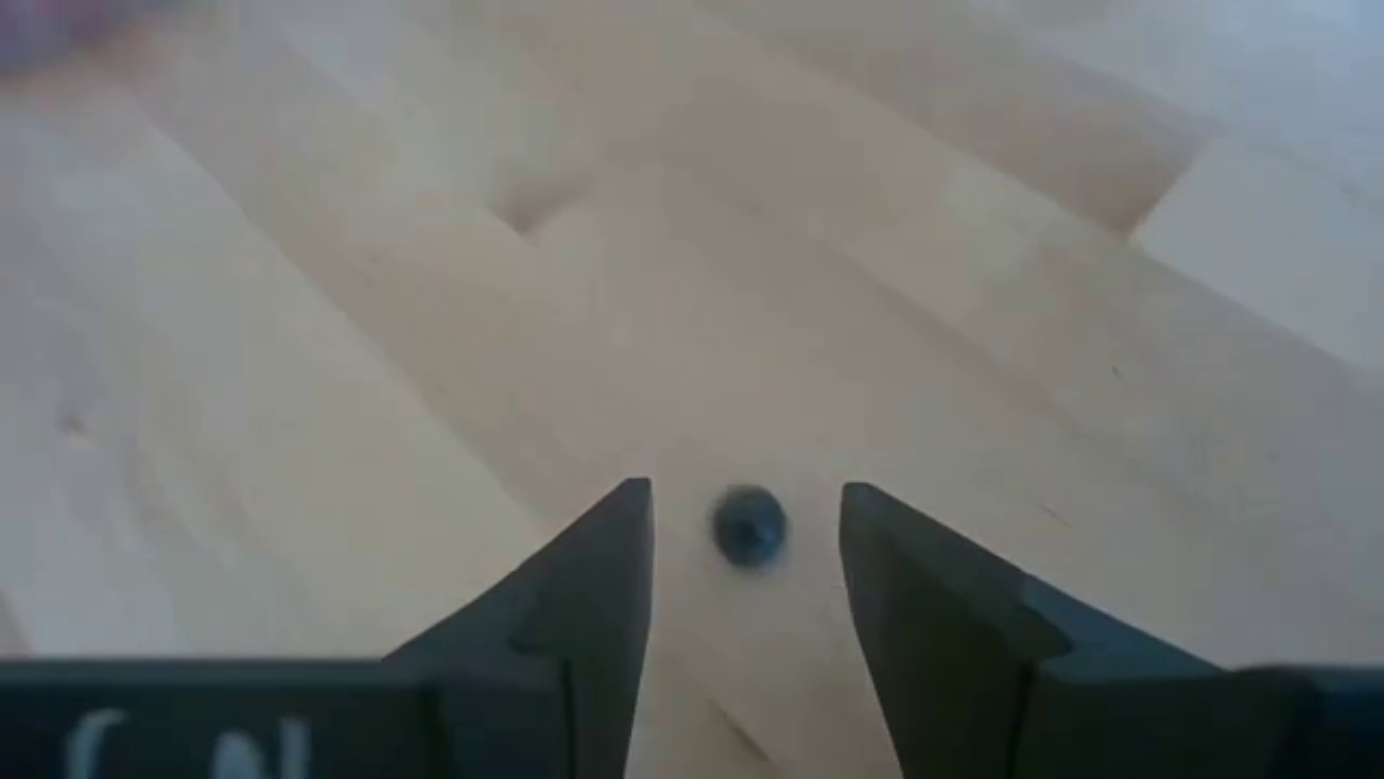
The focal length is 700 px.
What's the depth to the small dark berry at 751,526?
It's about 15.0 centimeters away.
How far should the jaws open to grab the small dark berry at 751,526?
I'd put it at 1.6 centimeters.
